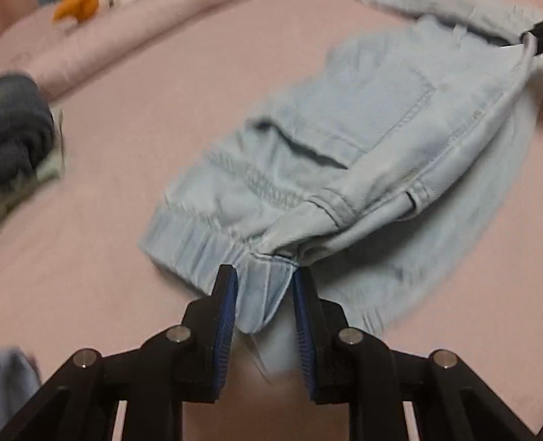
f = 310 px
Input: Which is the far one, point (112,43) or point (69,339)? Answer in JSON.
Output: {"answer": "point (112,43)"}
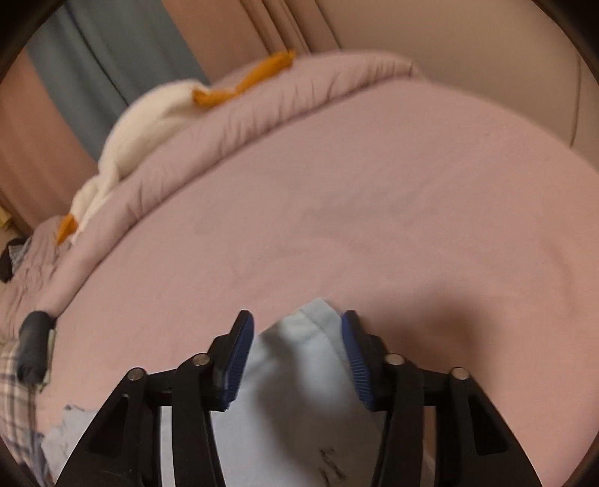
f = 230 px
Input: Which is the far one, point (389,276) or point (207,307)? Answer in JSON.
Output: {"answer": "point (207,307)"}
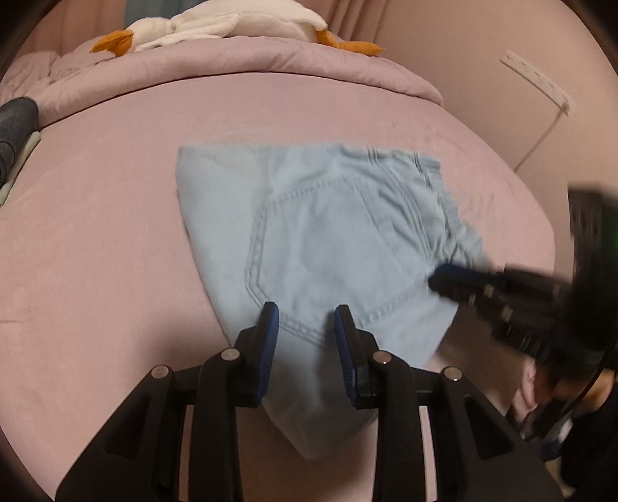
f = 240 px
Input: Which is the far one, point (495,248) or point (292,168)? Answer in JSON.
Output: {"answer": "point (495,248)"}
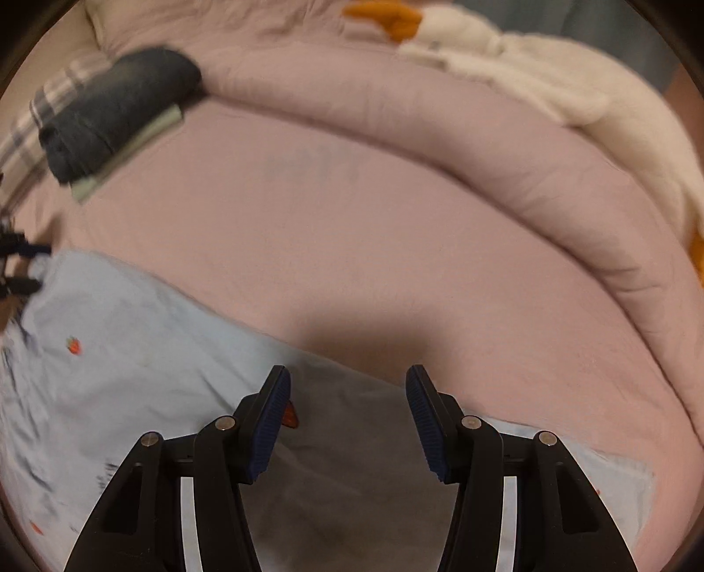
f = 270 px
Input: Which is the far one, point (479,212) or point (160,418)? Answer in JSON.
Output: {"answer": "point (479,212)"}
